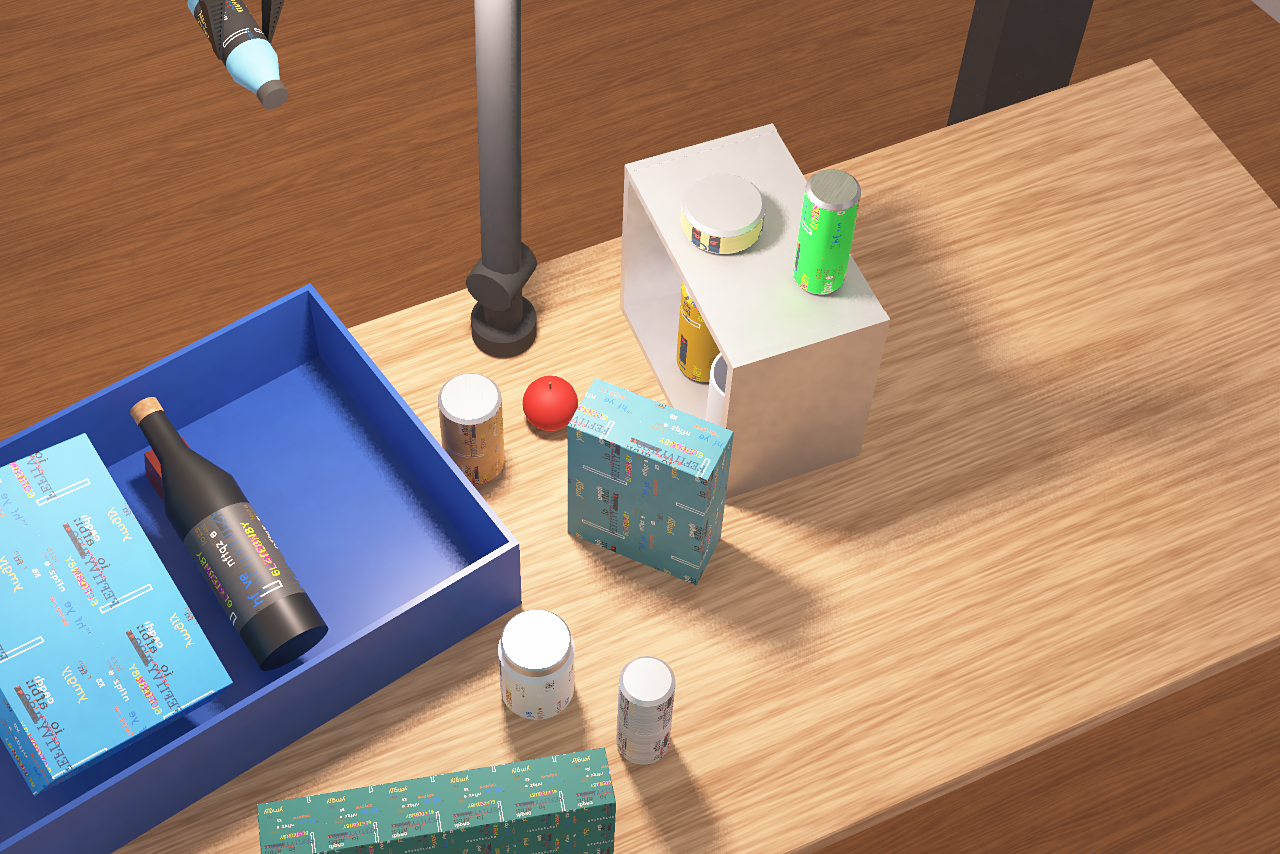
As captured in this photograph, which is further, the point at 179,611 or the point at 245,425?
the point at 245,425

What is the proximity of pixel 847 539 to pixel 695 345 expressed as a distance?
26.6 centimetres

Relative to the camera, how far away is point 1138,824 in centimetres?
272.3

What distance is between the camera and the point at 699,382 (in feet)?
7.020

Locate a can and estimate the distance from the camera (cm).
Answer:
(473, 426), 197.1 cm

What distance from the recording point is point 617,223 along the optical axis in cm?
333.3

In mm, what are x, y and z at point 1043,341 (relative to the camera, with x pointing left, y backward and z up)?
(-463, -2203, 98)

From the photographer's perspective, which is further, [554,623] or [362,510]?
[362,510]

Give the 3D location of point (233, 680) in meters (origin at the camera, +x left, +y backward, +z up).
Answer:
(0.407, -1.921, -0.254)

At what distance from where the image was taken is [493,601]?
6.368 feet

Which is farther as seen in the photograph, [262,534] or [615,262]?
[615,262]

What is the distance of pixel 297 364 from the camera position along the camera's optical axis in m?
2.141

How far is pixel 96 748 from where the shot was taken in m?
1.737

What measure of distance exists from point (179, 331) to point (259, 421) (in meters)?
1.133

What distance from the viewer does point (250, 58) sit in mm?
1965

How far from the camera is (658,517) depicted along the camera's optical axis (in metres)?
1.930

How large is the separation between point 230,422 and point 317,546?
0.627ft

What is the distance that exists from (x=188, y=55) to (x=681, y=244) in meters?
1.873
